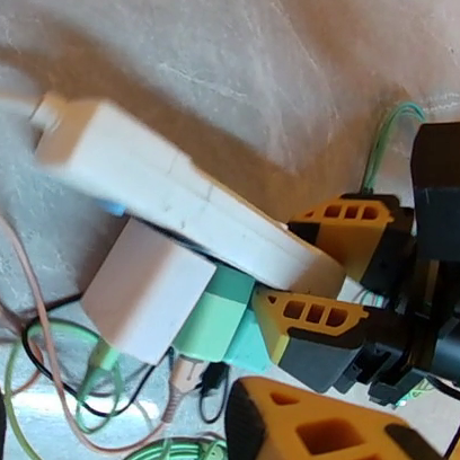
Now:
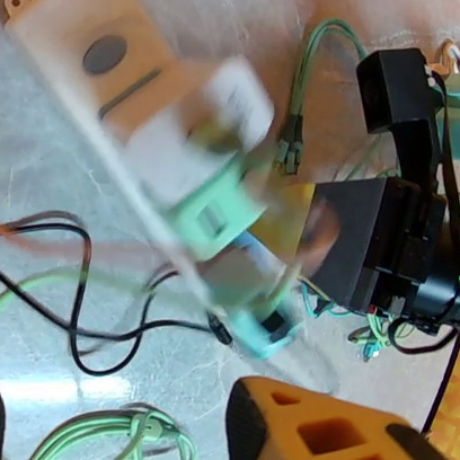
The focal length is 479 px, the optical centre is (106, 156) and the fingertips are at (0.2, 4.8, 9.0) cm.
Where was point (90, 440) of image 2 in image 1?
out of view
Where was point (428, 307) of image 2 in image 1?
[451, 368]
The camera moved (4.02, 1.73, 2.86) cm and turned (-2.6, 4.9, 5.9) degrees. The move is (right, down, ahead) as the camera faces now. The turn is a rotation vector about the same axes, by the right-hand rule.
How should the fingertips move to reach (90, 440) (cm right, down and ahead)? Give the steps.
In image 1: out of view, so can't triangulate
Depth ≈ 24.4 cm
Right of the camera ≈ -1.0 cm
Down from the camera ≈ 16.8 cm
From the fingertips = (right, down, depth) − fingertips = (-1.0, 16.8, 24.4) − (0.2, 4.8, 9.0) = (-1.2, 12.0, 15.4) cm
Would closing now pinch that exact spot? no
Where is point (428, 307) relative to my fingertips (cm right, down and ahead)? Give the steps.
In image 1: (451, 368)
Lens distortion: too large to triangulate
Depth ≈ 19.8 cm
Right of the camera ≈ 17.2 cm
Down from the camera ≈ 8.1 cm
From the fingertips = (right, down, depth) − fingertips = (17.2, 8.1, 19.8) − (0.2, 4.8, 9.0) = (17.0, 3.3, 10.8) cm
Would closing now pinch that exact spot? no
